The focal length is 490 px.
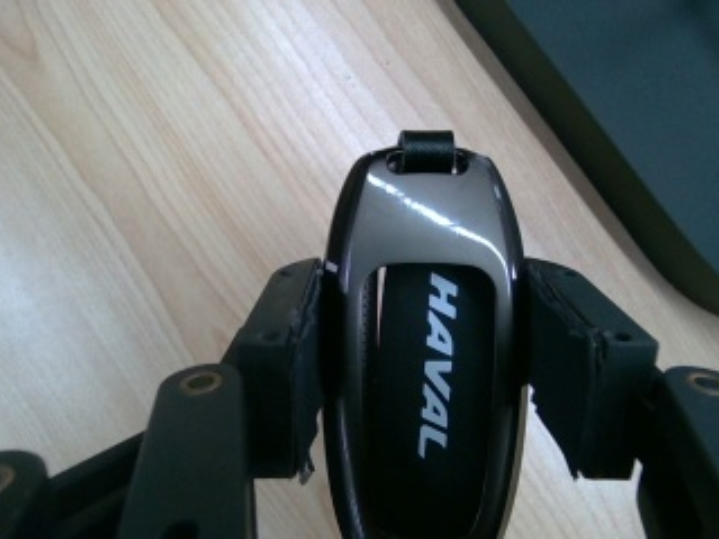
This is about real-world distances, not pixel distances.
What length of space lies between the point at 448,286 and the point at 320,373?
0.027 m

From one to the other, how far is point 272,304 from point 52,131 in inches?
7.16

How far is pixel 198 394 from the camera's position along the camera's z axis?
64mm

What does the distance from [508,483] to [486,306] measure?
0.104ft

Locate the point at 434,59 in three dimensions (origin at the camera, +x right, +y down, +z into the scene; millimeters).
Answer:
(33, -92, 213)

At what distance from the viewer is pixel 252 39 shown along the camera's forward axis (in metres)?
0.212

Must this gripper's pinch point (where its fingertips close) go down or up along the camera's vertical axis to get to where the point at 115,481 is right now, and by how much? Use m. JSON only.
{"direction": "down", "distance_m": 0.021}

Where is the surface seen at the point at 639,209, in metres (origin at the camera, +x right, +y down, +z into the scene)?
(0.113, -0.024, 0.191)

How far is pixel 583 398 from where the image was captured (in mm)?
68

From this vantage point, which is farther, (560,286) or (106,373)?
(106,373)

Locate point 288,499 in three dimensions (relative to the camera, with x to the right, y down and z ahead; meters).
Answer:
(-0.028, 0.091, 0.194)

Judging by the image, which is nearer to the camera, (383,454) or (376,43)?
(383,454)

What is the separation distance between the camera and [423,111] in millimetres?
210

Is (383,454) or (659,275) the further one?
(659,275)

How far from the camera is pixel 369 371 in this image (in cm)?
8.4

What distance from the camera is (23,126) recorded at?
20.7cm

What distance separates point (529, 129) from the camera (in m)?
0.210

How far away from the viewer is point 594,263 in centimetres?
20.5

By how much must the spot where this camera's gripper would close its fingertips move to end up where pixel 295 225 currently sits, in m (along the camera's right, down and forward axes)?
(-0.040, -0.025, 0.093)

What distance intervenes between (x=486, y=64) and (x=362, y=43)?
55mm

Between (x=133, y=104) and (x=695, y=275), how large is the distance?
240 millimetres

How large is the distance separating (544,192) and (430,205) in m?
0.144

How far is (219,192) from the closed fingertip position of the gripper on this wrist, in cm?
12.4

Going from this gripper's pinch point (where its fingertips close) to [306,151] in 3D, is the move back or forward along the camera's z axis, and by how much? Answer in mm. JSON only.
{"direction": "forward", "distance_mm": 96}

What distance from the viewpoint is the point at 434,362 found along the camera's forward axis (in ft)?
0.270
